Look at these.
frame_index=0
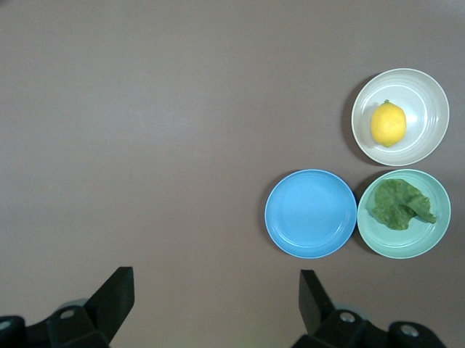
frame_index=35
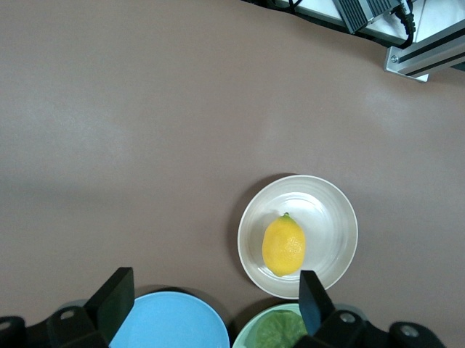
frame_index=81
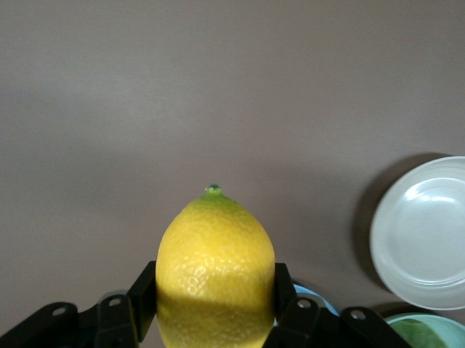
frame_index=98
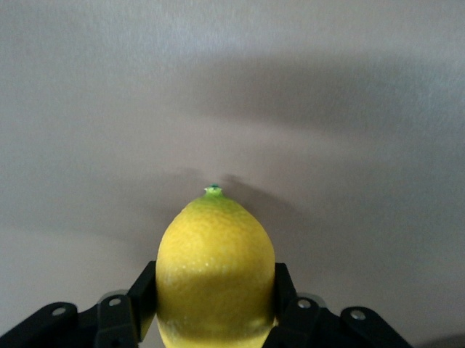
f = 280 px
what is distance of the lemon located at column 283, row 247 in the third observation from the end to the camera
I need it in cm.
about 39.3 cm
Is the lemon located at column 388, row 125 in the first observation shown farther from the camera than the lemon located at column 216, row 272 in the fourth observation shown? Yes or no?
yes
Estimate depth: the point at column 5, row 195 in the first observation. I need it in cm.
about 64.6 cm
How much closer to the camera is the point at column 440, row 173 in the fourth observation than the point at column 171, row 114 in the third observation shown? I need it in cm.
19.0 cm
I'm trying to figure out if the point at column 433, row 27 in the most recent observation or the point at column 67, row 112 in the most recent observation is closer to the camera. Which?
the point at column 433, row 27 in the most recent observation
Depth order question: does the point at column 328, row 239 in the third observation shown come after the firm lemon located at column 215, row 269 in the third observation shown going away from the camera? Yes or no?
yes
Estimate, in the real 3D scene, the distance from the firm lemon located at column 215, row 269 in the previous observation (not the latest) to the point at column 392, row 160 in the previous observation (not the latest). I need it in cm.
about 32.1 cm
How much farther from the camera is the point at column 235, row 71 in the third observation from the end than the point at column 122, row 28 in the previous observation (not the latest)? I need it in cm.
9.4 cm
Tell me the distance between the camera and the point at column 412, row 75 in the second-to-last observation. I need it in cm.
about 34.1 cm
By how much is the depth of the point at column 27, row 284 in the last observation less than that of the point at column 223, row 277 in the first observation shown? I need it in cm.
43.3 cm
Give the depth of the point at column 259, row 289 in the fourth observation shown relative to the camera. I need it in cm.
about 12.4 cm
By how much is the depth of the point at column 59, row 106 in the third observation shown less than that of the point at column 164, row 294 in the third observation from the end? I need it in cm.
6.9 cm
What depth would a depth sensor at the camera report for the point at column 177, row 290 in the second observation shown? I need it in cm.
about 43.6 cm
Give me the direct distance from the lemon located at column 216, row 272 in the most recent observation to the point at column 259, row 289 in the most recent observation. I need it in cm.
about 2.1 cm
